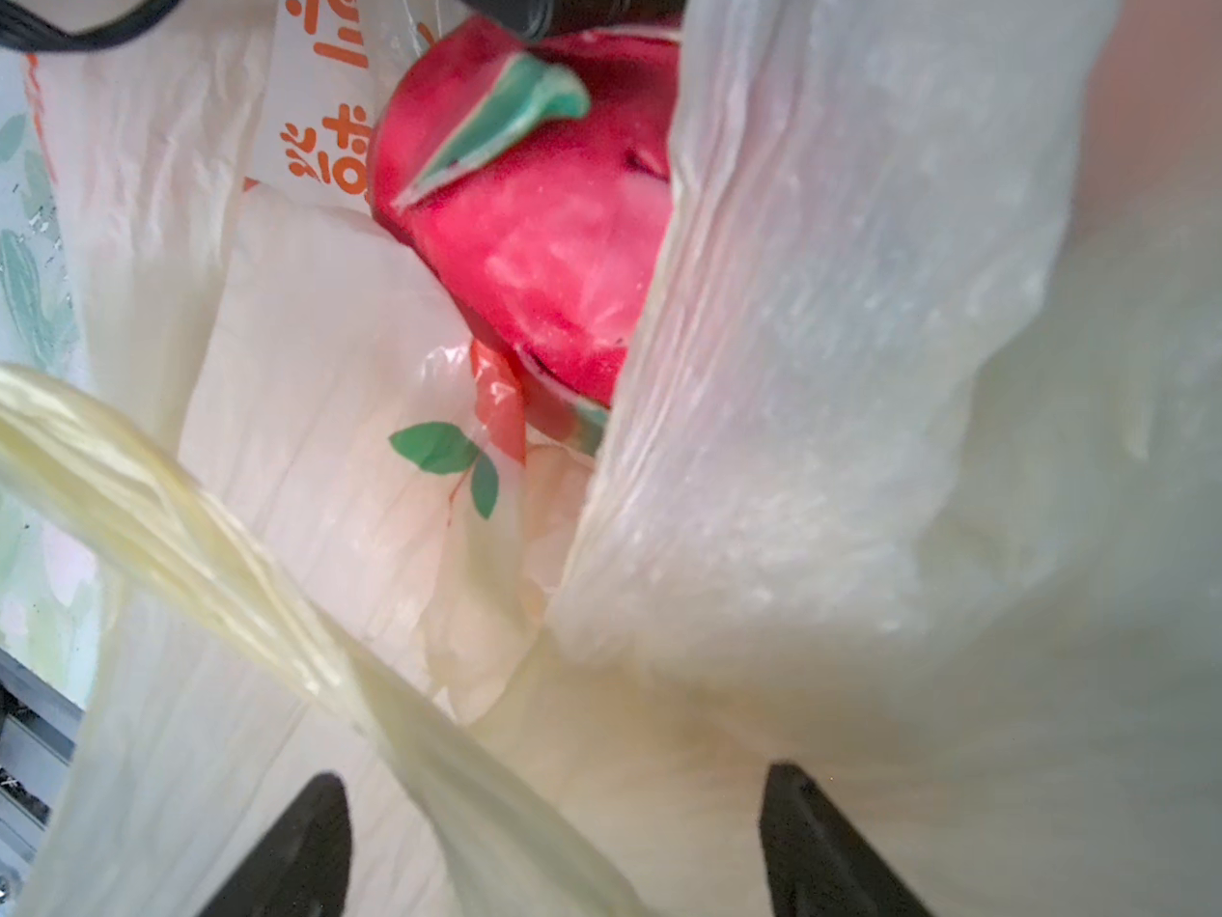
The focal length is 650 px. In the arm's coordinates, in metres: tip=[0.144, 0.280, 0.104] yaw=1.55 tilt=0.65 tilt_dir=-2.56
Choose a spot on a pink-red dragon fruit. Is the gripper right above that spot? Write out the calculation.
Pink-red dragon fruit: at (538, 227)
Going straight down, the gripper lands at: (669, 645)
Gap right in the image ≈ -0.004 m
Gap up in the image ≈ 0.082 m
Image right, in the arm's axes = (cos(yaw), sin(yaw)) = (cos(1.55), sin(1.55)) = (0.021, 1.000)
Image up, in the arm's axes = (-sin(yaw), cos(yaw)) = (-1.000, 0.021)
Move = gap right × image right + gap up × image up = -0.004 × (0.021, 1.000) + 0.082 × (-1.000, 0.021) = (-0.082, -0.002) m
Target = tip + move = (0.144, 0.280) + (-0.082, -0.002) = (0.062, 0.278) m
Length of the move = √((-0.082)² + (-0.002)²) = 0.082 m
Lined up (within 0.02 m)? 0.082 ≥ 0.02, so no
